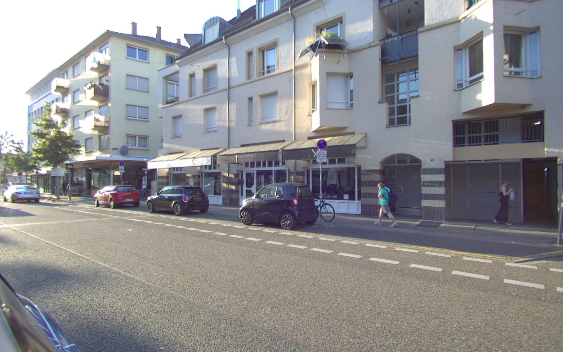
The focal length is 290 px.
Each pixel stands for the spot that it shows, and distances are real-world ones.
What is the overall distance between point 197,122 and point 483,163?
55.1 ft

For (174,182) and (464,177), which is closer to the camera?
(464,177)

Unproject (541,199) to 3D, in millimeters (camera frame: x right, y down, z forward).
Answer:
(14658, 1324, 16230)

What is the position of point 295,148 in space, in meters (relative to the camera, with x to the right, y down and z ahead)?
(0.98, -1.37, 15.66)

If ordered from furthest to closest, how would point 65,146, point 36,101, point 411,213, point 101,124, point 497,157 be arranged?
point 36,101, point 101,124, point 65,146, point 411,213, point 497,157

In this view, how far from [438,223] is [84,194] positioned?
36.2 m

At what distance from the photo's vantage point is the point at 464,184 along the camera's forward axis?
11.9 m

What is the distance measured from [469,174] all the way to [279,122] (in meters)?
9.18

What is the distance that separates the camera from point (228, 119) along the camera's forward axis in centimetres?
1847

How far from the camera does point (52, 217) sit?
1319 centimetres

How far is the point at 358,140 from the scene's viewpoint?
13305 millimetres

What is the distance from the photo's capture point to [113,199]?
18041 millimetres

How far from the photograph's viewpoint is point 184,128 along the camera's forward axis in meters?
21.6

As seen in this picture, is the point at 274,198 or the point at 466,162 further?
the point at 466,162

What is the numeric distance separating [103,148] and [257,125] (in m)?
22.0

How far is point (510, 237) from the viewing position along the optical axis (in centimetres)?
829

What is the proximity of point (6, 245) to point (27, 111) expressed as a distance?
5668 centimetres

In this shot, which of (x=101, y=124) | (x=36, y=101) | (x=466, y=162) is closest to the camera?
(x=466, y=162)

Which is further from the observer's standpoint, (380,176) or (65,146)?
(65,146)

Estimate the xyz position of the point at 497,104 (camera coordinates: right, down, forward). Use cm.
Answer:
(735, -228, 975)

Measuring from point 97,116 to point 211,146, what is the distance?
19.7 meters

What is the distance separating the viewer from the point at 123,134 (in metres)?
30.2

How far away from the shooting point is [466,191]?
11904mm
